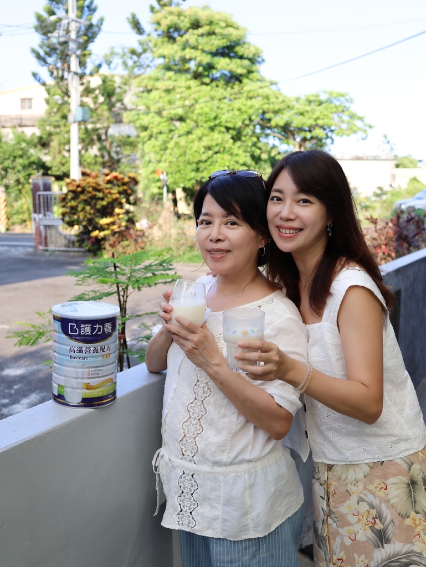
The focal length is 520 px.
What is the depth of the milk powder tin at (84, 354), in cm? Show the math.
Edges: (84, 301), (84, 408)
True size ≈ 30.7 cm
Size in pixels = 408 - 301 = 107 px
Depth = focal length × true size / size in pixels = 520 × 30.7 / 107 = 149.2 cm
